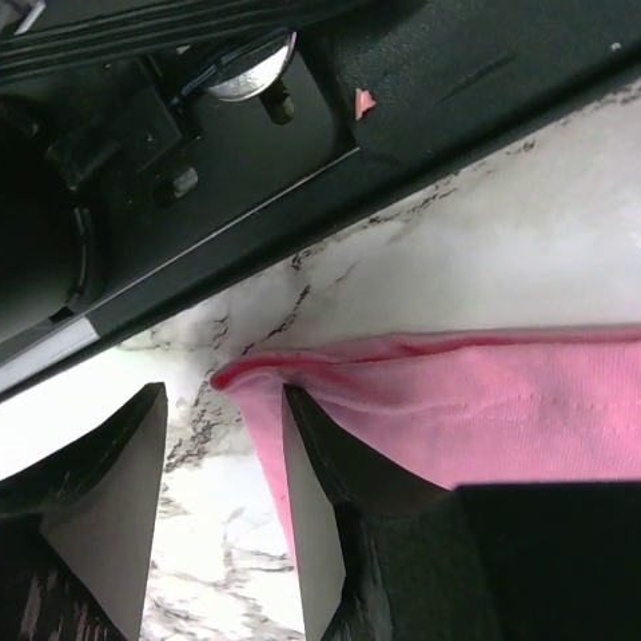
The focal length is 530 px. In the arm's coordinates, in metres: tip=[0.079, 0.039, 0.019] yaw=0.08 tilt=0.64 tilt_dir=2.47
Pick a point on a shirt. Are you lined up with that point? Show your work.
Shirt: pixel (481, 401)
Going straight down, the gripper lands at: (236, 379)
Error right in the picture ~ 0.065 m
Error up in the picture ~ 0.009 m, ignoring height (the point only appears below the landing spot because of the viewpoint)
Picture right, in the arm's axes = (cos(yaw), sin(yaw)) = (cos(0.08), sin(0.08)) = (0.997, 0.080)
Picture up, in the arm's axes = (-sin(yaw), cos(yaw)) = (-0.080, 0.997)
Move = error right * picture right + error up * picture up = 0.065 * (0.997, 0.080) + 0.009 * (-0.080, 0.997) = (0.064, 0.014) m
New position = tip + move = (0.079, 0.039) + (0.064, 0.014) = (0.143, 0.053) m
Length of the move = sqrt(0.064**2 + 0.014**2) = 0.066 m
Lined up (within 0.02 m)? 0.066 >= 0.02, so no
